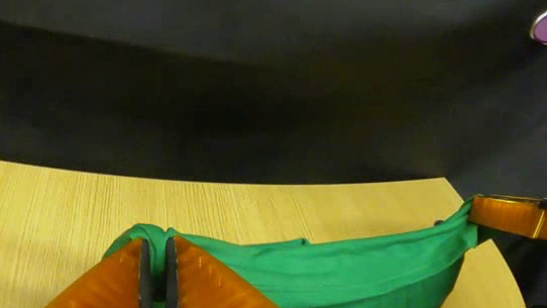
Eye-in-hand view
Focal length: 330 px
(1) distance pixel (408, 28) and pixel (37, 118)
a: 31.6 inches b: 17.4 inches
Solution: b
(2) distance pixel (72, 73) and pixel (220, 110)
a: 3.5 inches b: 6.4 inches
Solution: b
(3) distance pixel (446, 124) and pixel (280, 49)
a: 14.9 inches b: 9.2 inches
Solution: a
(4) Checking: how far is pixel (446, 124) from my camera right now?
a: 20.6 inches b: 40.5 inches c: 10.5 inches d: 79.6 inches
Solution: a
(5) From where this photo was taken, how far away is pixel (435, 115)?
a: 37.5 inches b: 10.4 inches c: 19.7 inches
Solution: c
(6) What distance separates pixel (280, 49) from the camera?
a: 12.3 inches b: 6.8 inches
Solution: a
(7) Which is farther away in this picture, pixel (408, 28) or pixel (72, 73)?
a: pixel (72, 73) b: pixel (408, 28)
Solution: b
